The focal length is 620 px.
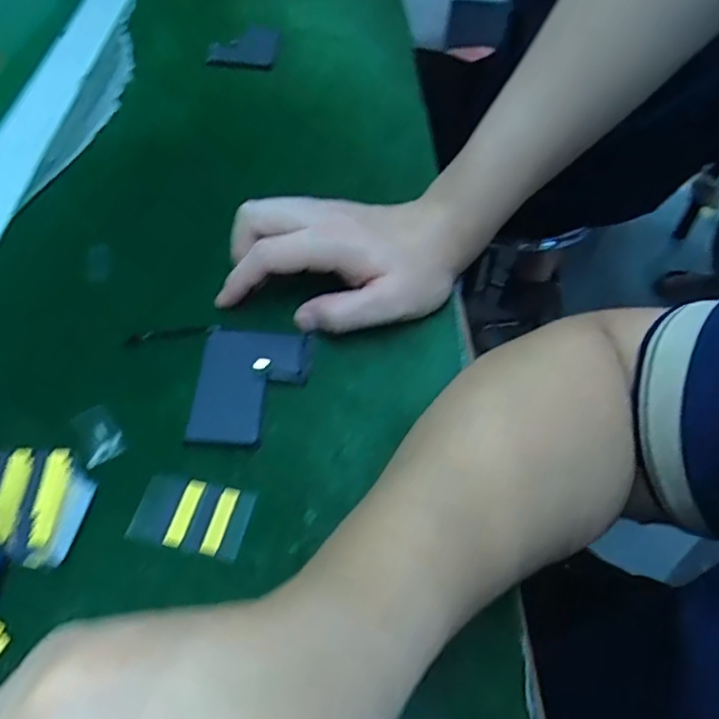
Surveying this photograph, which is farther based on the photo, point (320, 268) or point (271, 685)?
point (320, 268)

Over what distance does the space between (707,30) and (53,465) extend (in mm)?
409

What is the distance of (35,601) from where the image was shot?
0.254 metres

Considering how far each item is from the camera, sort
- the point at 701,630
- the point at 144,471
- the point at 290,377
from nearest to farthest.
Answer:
1. the point at 701,630
2. the point at 144,471
3. the point at 290,377

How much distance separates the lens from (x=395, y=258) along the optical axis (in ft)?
1.179

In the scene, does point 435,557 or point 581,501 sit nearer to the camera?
point 435,557

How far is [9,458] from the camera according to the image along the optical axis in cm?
28.2

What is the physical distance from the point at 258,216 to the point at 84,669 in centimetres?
28.4

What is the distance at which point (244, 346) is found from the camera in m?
0.348

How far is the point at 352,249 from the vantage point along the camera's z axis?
354 mm

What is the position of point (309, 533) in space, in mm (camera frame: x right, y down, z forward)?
(-23, 80, 285)

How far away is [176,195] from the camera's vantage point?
46.7 cm

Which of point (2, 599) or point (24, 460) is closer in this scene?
point (2, 599)

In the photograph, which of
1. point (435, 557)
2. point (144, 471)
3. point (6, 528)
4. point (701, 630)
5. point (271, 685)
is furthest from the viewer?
point (144, 471)

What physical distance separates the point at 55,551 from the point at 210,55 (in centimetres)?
47.6

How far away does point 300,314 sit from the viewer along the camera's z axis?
363 millimetres

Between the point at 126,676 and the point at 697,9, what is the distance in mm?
380

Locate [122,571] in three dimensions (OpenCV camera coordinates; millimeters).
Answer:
(-101, 90, 263)

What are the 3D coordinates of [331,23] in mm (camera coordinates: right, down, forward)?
(-29, -350, 647)

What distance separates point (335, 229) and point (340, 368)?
8.0 cm

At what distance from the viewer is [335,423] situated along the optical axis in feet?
1.070

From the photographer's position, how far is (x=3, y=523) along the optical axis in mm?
266

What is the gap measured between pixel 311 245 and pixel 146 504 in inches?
6.42
